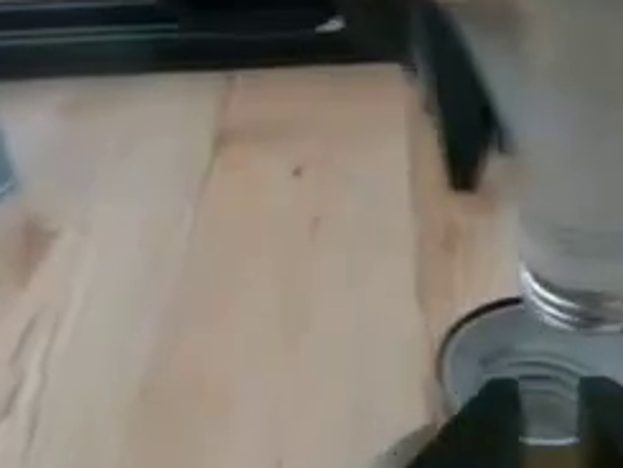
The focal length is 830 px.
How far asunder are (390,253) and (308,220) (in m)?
0.042

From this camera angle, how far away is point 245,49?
0.467 metres

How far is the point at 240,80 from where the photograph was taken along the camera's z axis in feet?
1.517

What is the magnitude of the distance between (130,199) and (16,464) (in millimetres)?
142

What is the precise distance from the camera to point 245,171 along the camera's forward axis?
14.96 inches

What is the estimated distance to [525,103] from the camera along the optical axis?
0.313ft

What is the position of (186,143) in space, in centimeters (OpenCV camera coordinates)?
(-5.6, -4.2, 40.9)

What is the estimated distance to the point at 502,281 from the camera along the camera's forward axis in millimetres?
293

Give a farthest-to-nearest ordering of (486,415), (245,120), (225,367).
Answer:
(245,120)
(225,367)
(486,415)

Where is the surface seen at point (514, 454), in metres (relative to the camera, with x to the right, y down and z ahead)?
(0.020, 0.022, 0.079)

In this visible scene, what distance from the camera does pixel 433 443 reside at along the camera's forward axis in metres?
0.081

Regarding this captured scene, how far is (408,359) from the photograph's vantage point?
267 millimetres

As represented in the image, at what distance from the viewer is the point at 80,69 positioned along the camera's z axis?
1.588 ft

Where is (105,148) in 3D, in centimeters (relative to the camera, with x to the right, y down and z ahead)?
(-9.2, -3.9, 41.2)

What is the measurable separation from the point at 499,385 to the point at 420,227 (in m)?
0.232

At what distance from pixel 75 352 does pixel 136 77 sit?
22.3 centimetres

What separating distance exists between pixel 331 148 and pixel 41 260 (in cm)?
13.1

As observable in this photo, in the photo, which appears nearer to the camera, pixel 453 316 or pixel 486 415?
pixel 486 415

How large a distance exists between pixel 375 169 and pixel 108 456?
6.85 inches

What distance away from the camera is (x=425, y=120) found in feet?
1.317

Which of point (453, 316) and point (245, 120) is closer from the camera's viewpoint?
point (453, 316)

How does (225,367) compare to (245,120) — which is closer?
(225,367)

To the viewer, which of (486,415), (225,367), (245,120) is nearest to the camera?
(486,415)
